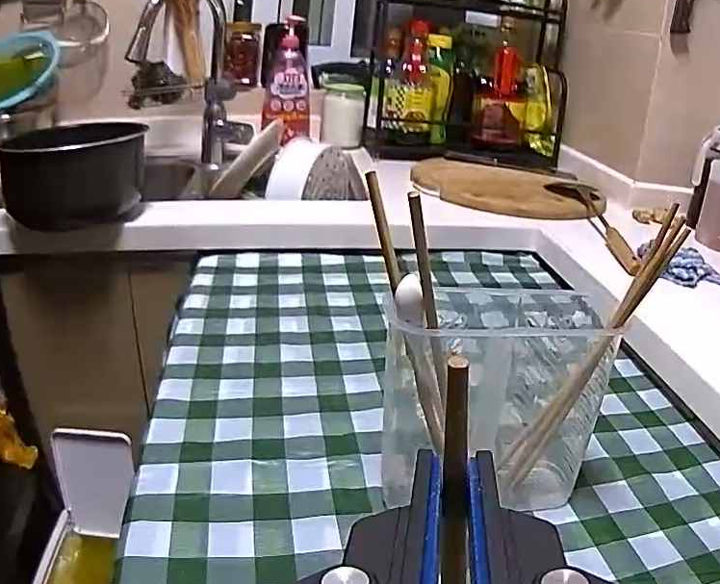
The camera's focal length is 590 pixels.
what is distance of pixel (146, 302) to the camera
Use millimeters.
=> 816 millimeters
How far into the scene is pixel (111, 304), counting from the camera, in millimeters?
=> 810 millimeters
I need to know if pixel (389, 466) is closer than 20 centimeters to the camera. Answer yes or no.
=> no
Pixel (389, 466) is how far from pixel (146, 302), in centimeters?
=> 55.4 centimeters
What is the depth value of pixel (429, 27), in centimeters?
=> 119.2 centimeters
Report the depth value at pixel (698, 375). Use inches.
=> 18.6 inches
